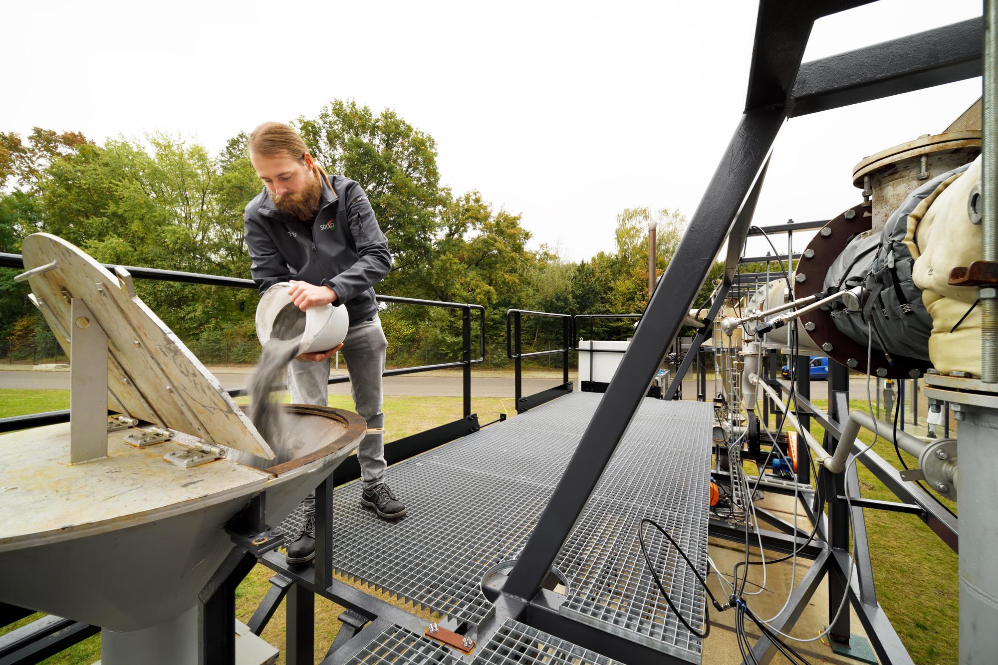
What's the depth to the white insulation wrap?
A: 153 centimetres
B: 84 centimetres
A
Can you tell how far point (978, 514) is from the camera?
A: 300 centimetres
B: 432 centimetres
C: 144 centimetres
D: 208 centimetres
C
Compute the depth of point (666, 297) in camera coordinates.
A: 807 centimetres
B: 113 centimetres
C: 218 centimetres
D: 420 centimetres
C
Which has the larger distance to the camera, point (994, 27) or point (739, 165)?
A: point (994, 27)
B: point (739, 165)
B
